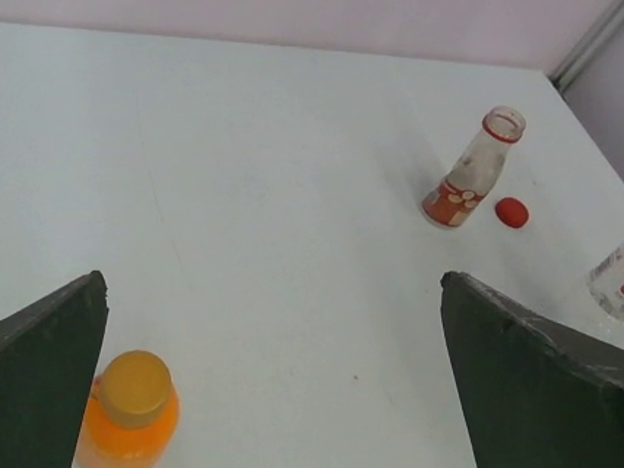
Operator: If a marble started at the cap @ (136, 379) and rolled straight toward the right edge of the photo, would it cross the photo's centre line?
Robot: yes
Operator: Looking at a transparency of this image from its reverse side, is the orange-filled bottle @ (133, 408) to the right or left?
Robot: right
